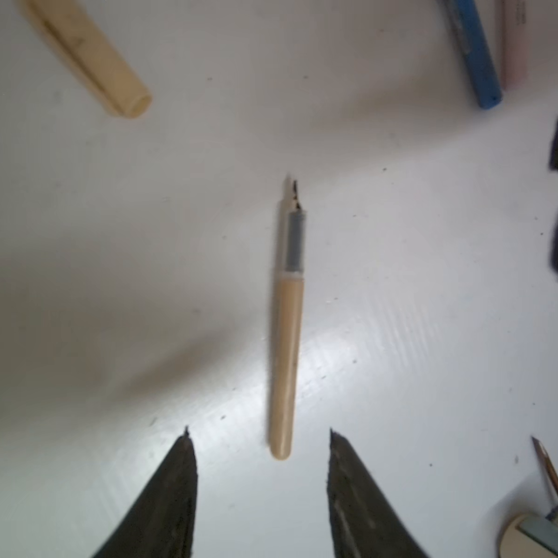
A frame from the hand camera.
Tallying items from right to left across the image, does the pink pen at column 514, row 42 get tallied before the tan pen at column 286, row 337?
Yes
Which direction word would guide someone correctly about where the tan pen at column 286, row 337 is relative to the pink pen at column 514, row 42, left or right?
Left
